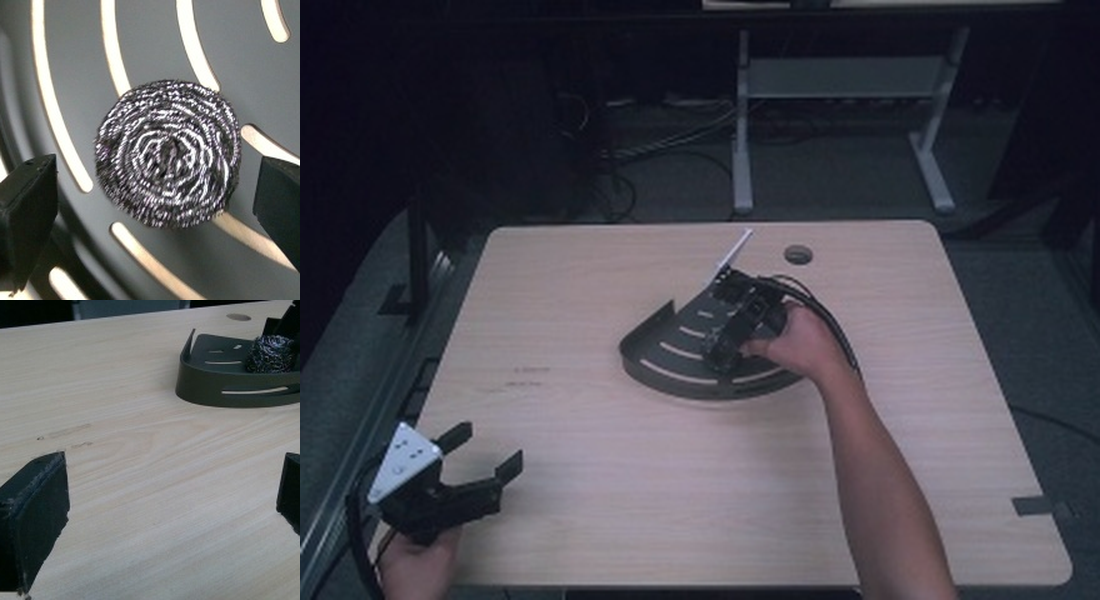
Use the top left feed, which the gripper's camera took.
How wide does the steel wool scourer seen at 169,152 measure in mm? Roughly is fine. Approx. 54 millimetres.
